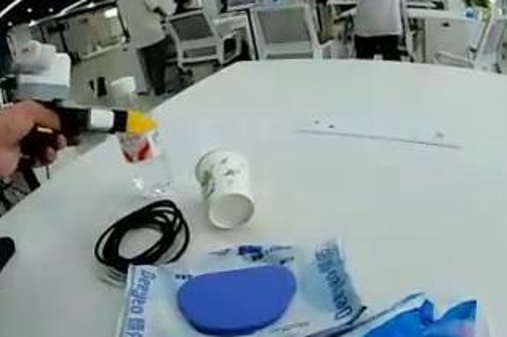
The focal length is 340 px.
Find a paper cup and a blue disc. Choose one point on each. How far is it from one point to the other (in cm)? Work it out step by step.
Paper cup: at (223, 170), depth ≈ 38.5 cm
Blue disc: at (229, 304), depth ≈ 28.9 cm
Gap in the image plane ≈ 12.9 cm
Depth gap = 38.5 - 28.9 = 9.6 cm
Total distance = √(gap in the image plane² + depth gap²) = √(12.9² + 9.6²) = 16.1 cm
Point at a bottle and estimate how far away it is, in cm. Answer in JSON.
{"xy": [141, 146], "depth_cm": 43.2}
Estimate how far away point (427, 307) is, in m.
0.23
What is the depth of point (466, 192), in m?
0.35
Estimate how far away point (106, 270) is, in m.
0.37
